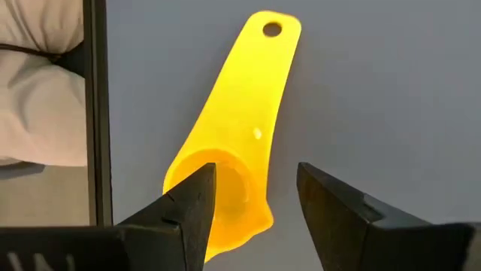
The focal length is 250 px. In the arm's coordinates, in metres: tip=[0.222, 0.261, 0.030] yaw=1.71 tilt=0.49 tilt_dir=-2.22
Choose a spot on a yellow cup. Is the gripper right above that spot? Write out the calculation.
Yellow cup: at (234, 151)
Going straight down, the gripper lands at: (263, 176)
Gap right in the image ~ -0.010 m
Gap up in the image ~ 0.011 m
Image right, in the arm's axes = (cos(yaw), sin(yaw)) = (cos(1.71), sin(1.71)) = (-0.139, 0.990)
Image up, in the arm's axes = (-sin(yaw), cos(yaw)) = (-0.990, -0.139)
Move = gap right * image right + gap up * image up = -0.010 * (-0.139, 0.990) + 0.011 * (-0.990, -0.139) = (-0.009, -0.011) m
New position = tip + move = (0.222, 0.261) + (-0.009, -0.011) = (0.213, 0.250) m
Length of the move = sqrt((-0.009)**2 + (-0.011)**2) = 0.014 m
Lined up (within 0.02 m)? 0.014 < 0.02, so yes
